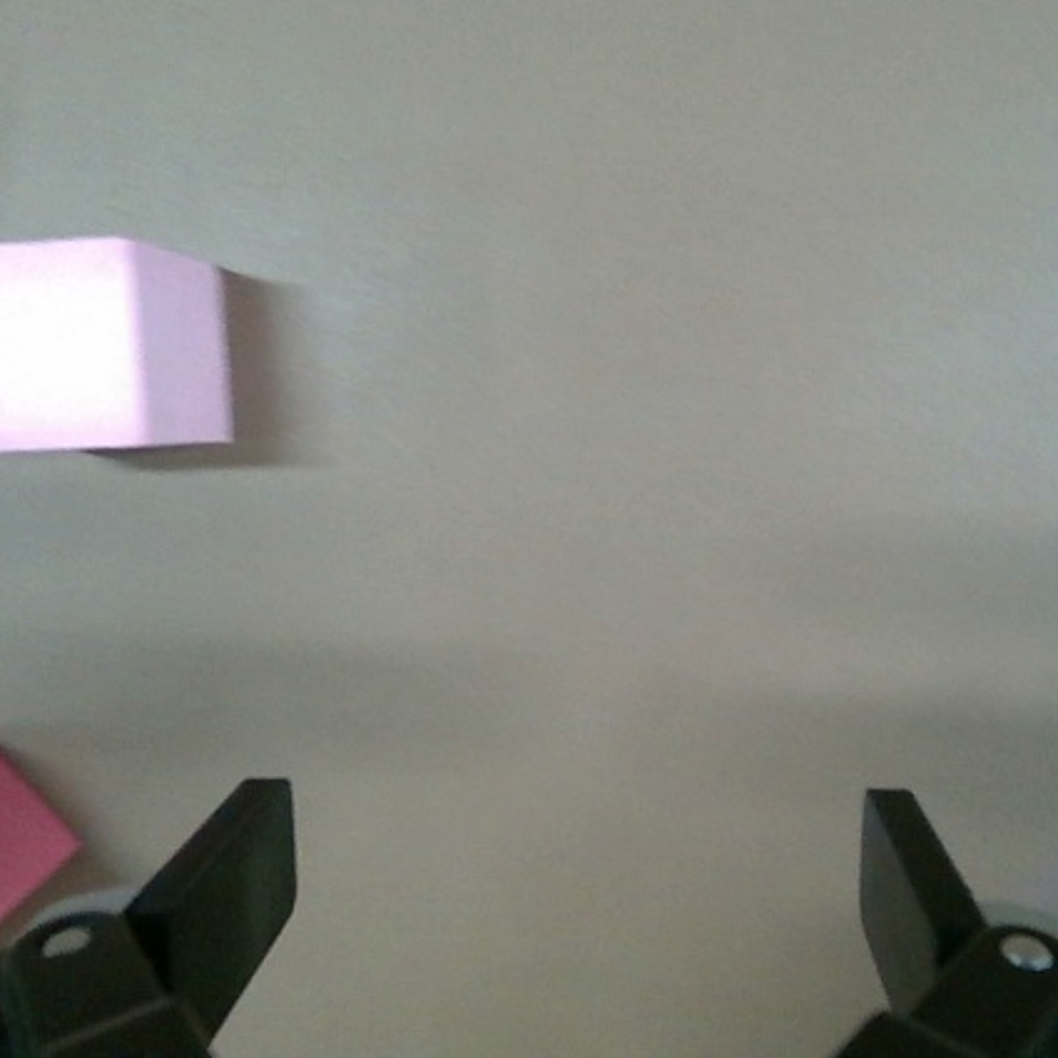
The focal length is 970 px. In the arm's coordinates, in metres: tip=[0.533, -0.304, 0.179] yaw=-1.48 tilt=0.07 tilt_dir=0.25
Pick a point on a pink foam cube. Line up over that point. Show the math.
Pink foam cube: at (88, 342)
Going straight down, the gripper lands at: (618, 632)
Error right in the image ≈ -0.157 m
Error up in the image ≈ 0.101 m
Image right, in the arm's axes = (cos(yaw), sin(yaw)) = (cos(-1.48), sin(-1.48)) = (0.091, -0.996)
Image up, in the arm's axes = (-sin(yaw), cos(yaw)) = (0.996, 0.091)
Move = error right * image right + error up * image up = -0.157 * (0.091, -0.996) + 0.101 * (0.996, 0.091) = (0.086, 0.166) m
Target = tip + move = (0.533, -0.304) + (0.086, 0.166) = (0.619, -0.138) m
Distance to move = sqrt(0.086^2 + 0.166^2) = 0.187 m
Lined up already (within 0.02 m)? 0.187 >= 0.02, so no
